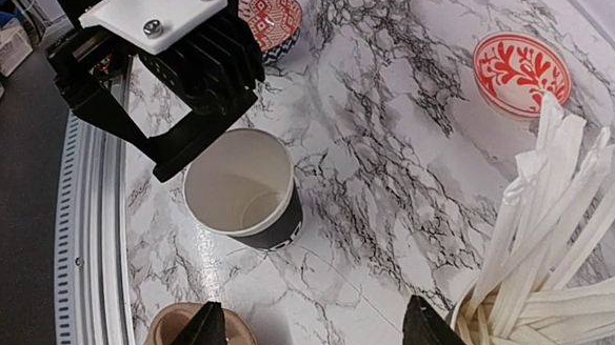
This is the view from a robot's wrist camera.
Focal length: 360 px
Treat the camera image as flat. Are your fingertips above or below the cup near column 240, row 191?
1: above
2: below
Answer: 2
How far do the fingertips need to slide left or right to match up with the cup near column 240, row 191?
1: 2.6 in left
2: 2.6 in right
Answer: 1
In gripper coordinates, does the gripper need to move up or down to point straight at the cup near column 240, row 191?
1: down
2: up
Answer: 1
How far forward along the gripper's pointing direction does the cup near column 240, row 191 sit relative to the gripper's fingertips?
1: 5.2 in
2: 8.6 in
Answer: 2
